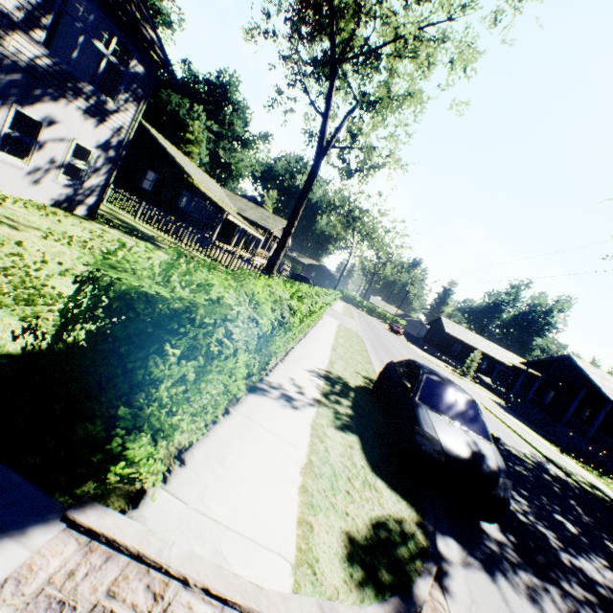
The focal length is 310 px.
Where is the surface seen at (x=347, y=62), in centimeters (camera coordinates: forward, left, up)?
(1470, -195, 1169)

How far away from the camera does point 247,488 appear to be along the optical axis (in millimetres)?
3076

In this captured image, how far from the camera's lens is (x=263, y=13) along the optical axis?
712 inches

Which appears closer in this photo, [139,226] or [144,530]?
[144,530]

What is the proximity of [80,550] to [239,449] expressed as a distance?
1.72 meters

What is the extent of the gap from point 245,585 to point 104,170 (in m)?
14.8

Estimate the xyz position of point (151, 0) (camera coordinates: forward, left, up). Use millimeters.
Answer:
(37250, 18800, 37192)

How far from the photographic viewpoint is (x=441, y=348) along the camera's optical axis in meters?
50.4

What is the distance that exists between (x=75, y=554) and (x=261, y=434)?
2.31m

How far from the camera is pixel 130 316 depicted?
190cm

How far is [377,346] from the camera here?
22031 millimetres

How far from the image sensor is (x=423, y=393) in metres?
6.12

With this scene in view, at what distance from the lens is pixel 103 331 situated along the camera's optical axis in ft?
6.96

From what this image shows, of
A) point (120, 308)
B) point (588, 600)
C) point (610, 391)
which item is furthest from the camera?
point (610, 391)

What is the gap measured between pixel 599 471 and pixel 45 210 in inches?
1142

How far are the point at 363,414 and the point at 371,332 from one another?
2404cm

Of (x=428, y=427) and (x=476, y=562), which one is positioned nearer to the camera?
(x=476, y=562)

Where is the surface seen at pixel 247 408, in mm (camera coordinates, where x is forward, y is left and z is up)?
(4520, 869, -1504)

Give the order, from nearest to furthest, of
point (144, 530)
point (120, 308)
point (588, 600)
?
point (120, 308)
point (144, 530)
point (588, 600)

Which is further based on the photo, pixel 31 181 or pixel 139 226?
pixel 139 226

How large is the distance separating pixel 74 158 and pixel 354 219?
53208mm

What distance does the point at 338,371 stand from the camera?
30.5ft

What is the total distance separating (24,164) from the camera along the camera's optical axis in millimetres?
9742
